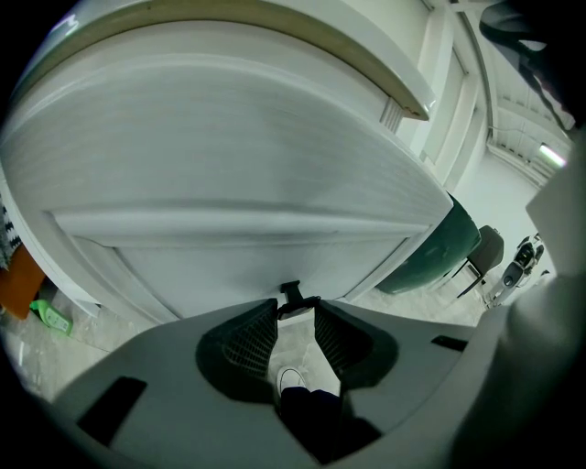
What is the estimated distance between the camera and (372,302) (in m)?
0.724

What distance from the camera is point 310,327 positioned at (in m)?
0.532

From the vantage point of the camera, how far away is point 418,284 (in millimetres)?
584

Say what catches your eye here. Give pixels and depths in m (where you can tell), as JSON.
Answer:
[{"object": "counter", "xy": [348, 54]}, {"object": "small dark handle", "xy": [289, 293]}, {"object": "floor", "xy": [298, 343], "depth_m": 0.468}, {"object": "drawer", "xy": [256, 184]}]

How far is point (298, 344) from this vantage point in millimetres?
467

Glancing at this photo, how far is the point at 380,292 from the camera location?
2.577 ft

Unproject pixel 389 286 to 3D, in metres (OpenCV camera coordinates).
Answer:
(0.568, 0.315, 0.711)

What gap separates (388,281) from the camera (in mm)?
686

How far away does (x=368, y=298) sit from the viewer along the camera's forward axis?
2.409 ft

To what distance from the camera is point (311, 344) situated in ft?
1.567
